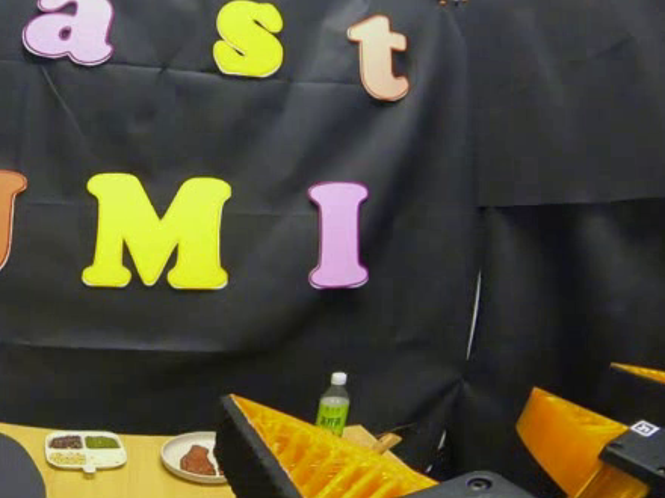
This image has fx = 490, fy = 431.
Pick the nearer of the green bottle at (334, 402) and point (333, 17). The green bottle at (334, 402).
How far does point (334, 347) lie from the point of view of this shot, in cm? Roughly 113.6 centimeters.
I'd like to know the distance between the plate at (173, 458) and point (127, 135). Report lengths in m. Roughly 0.781 meters.
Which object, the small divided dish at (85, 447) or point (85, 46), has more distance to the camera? Point (85, 46).
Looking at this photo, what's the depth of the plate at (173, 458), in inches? Roughly 31.4 inches.
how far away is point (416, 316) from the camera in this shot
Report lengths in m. Roughly 1.169 meters.
